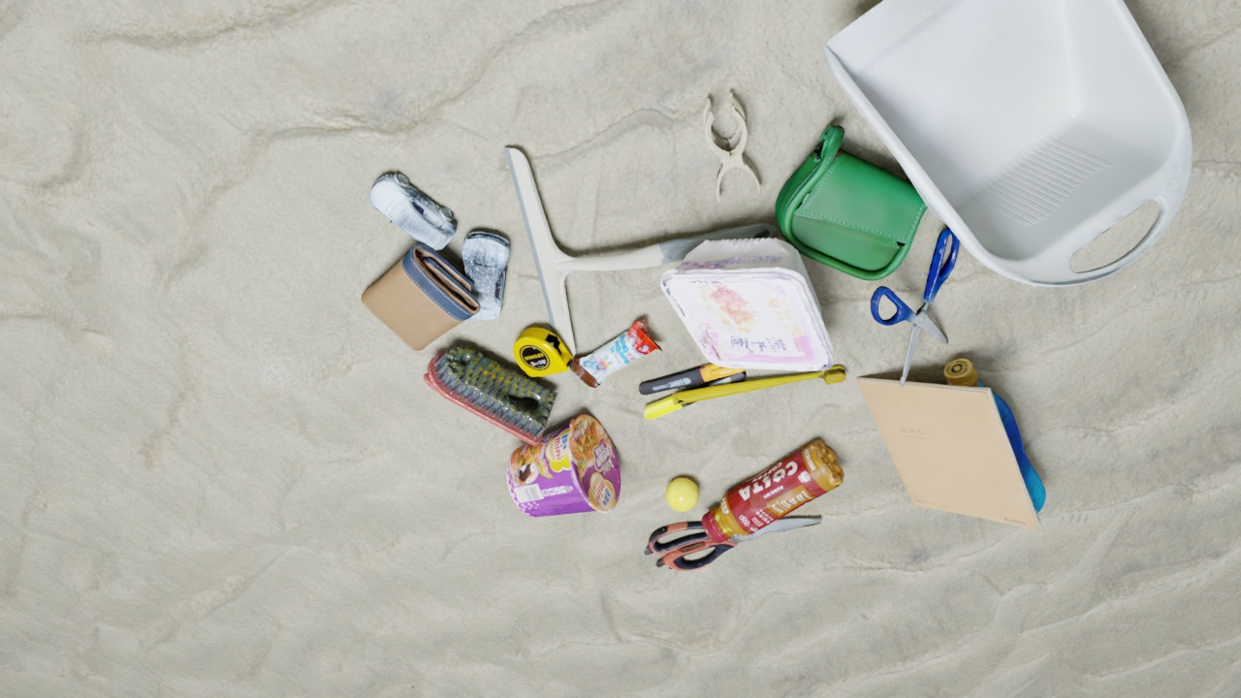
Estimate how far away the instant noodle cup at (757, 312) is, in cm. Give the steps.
Edges: (670, 304), (818, 304)
Real span across the line of sight ≈ 14.3 cm
Span in pixels = 818 - 670 = 148 px
Focal length ≈ 890 px
Distance = focal length × real span / span in pixels = 890 × 14.3 / 148 = 86.0 cm
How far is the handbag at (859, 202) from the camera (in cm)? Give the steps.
Edges: (791, 174), (904, 259)
Real span across the line of sight ≈ 13.2 cm
Span in pixels = √((904 - 791)² + (259 - 174)²) = 141 px
Distance = focal length × real span / span in pixels = 890 × 13.2 / 141 = 83.3 cm
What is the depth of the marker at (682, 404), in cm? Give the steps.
Edges: (645, 413), (745, 373)
Real span across the line of sight ≈ 12.0 cm
Span in pixels = √((745 - 645)² + (413 - 373)²) = 108 px
Distance = focal length × real span / span in pixels = 890 × 12.0 / 108 = 98.9 cm
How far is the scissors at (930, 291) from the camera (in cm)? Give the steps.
Edges: (947, 228), (901, 385)
Real span across the line of sight ≈ 16.2 cm
Span in pixels = √((947 - 901)² + (385 - 228)²) = 164 px
Distance = focal length × real span / span in pixels = 890 × 16.2 / 164 = 87.9 cm
